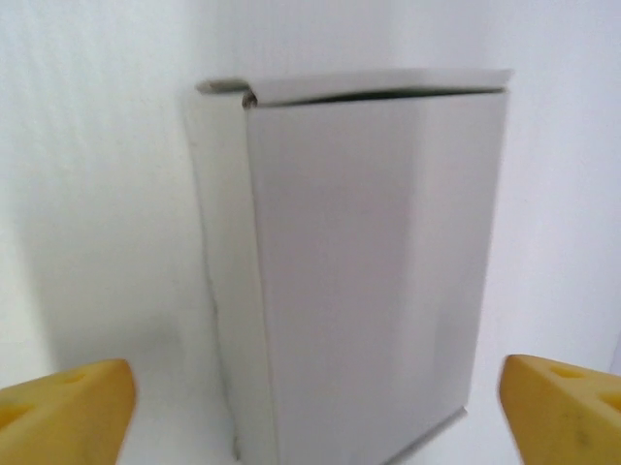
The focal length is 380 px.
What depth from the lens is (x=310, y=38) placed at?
12.8cm

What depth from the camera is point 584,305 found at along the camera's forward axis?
0.37 metres

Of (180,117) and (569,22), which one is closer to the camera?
(180,117)

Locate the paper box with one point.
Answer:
(368,270)

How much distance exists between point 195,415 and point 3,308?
7.6 centimetres

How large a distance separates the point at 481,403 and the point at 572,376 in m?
0.25

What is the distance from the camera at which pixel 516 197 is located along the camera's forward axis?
9.26 inches

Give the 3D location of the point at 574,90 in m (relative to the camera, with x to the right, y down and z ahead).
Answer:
(0.169, -0.091, 0.242)

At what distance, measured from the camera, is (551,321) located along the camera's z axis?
328 mm

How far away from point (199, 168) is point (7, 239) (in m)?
0.05

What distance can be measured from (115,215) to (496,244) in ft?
0.70

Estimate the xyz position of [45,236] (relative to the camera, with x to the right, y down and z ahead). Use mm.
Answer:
(-71, 1, 100)

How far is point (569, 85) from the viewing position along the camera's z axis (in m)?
0.24

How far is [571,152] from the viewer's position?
261 millimetres

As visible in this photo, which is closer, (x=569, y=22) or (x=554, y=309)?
(x=569, y=22)

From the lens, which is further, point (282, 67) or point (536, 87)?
point (536, 87)

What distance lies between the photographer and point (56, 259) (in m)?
0.10

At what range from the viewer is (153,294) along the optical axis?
12.1cm
